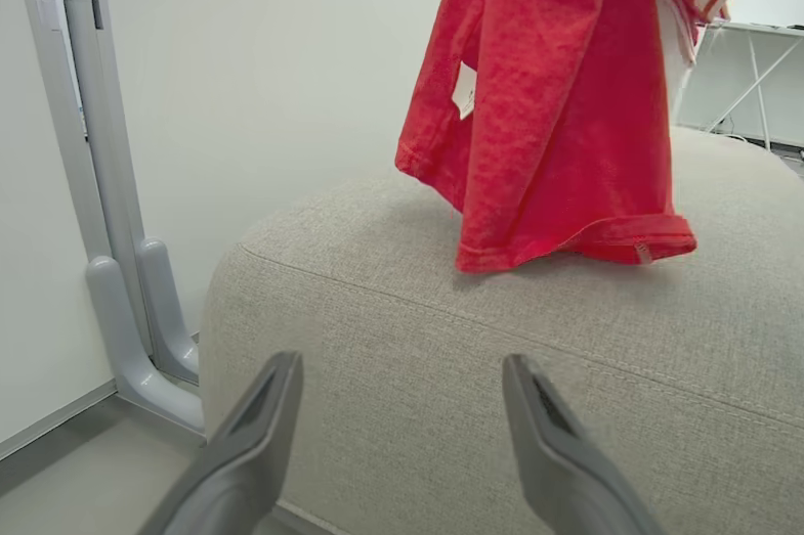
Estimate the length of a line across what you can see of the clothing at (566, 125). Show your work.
Real size ≈ 15.8 cm
Endpoints: (402, 134), (667, 120)
Apparent size = √((667 - 402)² + (134 - 120)²) = 265 px
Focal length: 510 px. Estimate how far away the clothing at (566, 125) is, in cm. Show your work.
Depth = focal length × real size / apparent size = 510 × 15.8 / 265 = 30.4 cm
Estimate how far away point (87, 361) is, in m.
0.592
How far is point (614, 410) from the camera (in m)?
0.279
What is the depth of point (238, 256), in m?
0.406
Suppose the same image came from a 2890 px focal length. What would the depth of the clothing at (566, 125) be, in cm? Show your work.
Depth = focal length × real size / apparent size = 2890 × 15.8 / 265 = 172.3 cm
